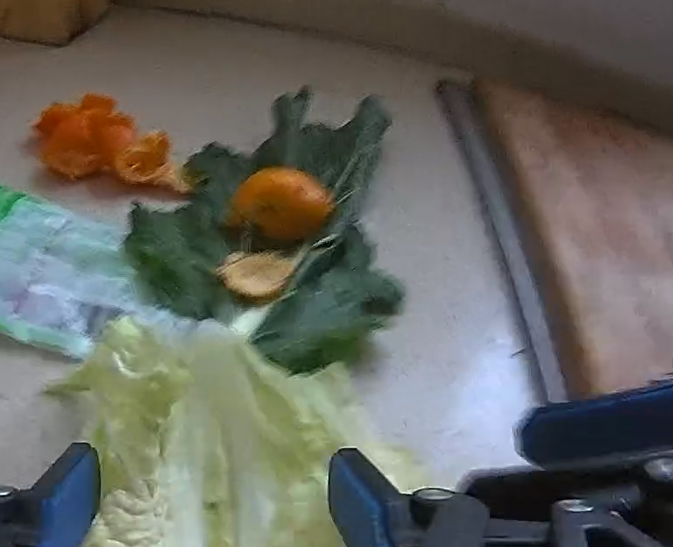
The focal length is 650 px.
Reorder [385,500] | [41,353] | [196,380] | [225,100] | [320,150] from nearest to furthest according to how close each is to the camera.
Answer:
1. [385,500]
2. [196,380]
3. [41,353]
4. [320,150]
5. [225,100]

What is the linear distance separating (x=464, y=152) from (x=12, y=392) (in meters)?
0.29

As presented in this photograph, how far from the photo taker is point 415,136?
38.3 cm

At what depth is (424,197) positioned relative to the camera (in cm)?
33.2

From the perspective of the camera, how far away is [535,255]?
29.7 centimetres

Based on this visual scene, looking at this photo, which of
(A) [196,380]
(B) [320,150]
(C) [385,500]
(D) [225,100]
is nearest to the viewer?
(C) [385,500]

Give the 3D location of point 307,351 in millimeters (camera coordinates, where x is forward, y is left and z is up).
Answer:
(218, 10, -26)

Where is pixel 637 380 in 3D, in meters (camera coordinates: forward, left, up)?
(0.233, -0.118, -0.039)

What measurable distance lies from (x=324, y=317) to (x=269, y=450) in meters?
0.07

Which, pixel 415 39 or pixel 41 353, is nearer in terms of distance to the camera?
pixel 41 353

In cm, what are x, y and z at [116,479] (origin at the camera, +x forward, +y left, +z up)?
(14.9, 5.3, -5.1)

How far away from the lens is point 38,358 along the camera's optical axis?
19.9 cm

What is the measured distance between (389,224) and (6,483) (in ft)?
0.67

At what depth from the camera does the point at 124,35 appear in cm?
40.8

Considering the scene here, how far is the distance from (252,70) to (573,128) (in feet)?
0.69

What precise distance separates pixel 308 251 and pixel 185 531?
132mm

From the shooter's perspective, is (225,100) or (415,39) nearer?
(225,100)

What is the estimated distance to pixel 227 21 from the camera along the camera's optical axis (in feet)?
1.51

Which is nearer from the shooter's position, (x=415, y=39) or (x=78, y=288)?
(x=78, y=288)

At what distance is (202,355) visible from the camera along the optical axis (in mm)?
173

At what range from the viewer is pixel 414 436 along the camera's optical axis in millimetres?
216

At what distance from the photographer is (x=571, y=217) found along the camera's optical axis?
0.31 m

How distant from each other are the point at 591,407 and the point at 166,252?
0.514 feet
